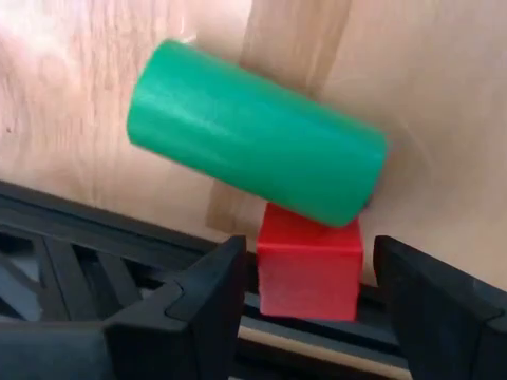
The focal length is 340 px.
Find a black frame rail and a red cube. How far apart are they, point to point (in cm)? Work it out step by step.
Black frame rail: at (60, 263), depth ≈ 10.6 cm
Red cube: at (311, 271), depth ≈ 9.6 cm
Gap across the image ≈ 7.7 cm
Depth gap = 10.6 − 9.6 = 1.0 cm
Distance = √(gap across the image² + depth gap²) = √(7.7² + 1.0²) = 7.8 cm
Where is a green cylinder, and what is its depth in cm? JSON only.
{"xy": [250, 133], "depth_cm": 7.7}
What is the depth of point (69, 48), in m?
0.100
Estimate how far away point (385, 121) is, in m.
0.102
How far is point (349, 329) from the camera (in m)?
0.121
